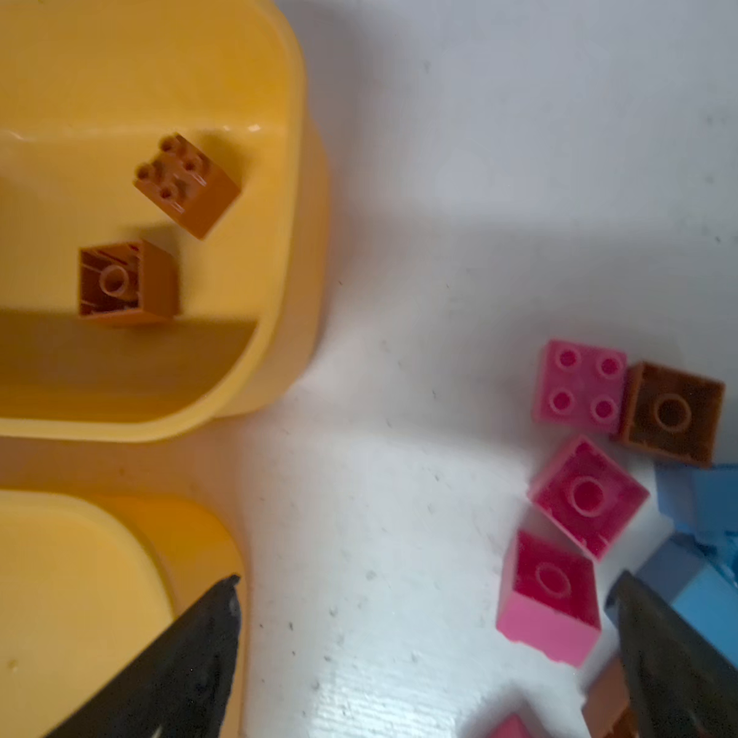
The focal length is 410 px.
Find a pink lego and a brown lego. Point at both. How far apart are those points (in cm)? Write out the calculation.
Pink lego: pixel (585, 493), depth: about 16.3 cm
Brown lego: pixel (179, 180), depth: about 19.4 cm
Offset across the image: about 22.0 cm
Depth offset = 19.4 - 16.3 = 3.1 cm
Total distance = sqrt(offset across the image^2 + depth offset^2) = sqrt(22.0^2 + 3.1^2) = 22.2 cm
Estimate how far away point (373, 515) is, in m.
0.186
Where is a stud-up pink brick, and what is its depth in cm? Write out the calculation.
Pixel: (548, 603)
Edge pixels: (531, 645), (571, 553)
Apparent size = sqrt((571 - 531)^2 + (645 - 553)^2) = 100 px
True size: about 3.6 cm
Depth = focal length * true size / apparent size = 410 * 3.6 / 100 = 14.8 cm
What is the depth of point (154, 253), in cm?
19.1
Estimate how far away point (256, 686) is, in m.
0.179
